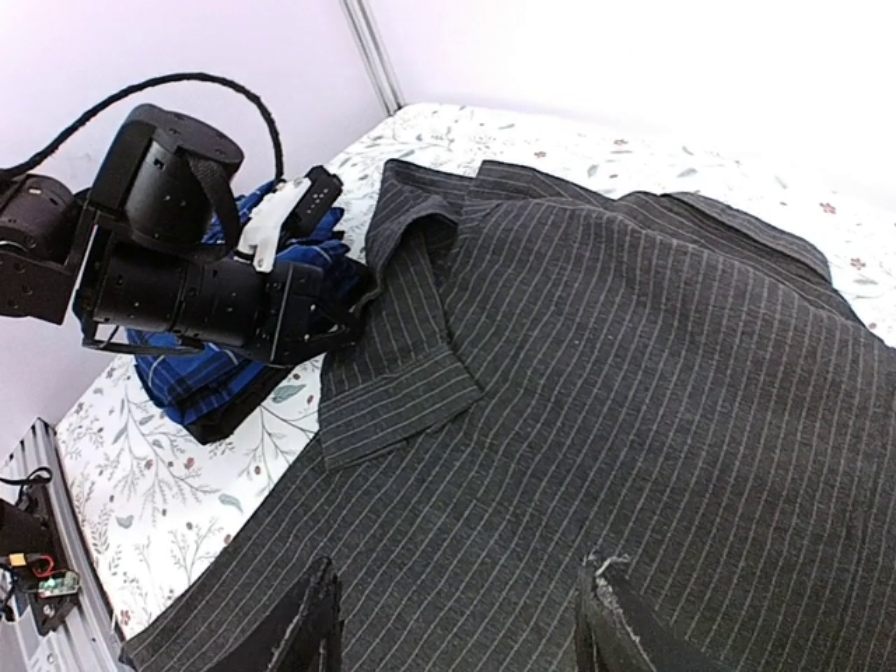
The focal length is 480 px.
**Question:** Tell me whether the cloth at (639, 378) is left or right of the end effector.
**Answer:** That's right.

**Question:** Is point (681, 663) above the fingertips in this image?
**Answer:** No.

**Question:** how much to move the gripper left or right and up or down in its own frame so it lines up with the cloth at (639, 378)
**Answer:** Move the gripper 12.4 cm to the right and 6.7 cm down.

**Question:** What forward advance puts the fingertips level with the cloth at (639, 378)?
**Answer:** The cloth at (639, 378) is 19.4 cm ahead.

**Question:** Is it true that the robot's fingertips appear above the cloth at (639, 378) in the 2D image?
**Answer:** No.

